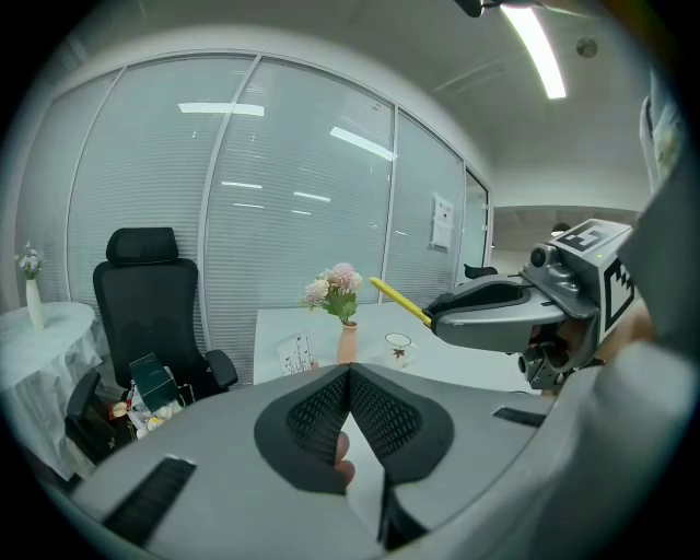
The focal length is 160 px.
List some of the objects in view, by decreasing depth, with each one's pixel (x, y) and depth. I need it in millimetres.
- white paper notice: [443, 228]; 1455 mm
- black office chair: [471, 272]; 1316 mm
- white tablecloth: [438, 360]; 506 mm
- pink vase: [347, 348]; 461 mm
- white mug: [398, 350]; 434 mm
- pink flower bouquet: [334, 290]; 417 mm

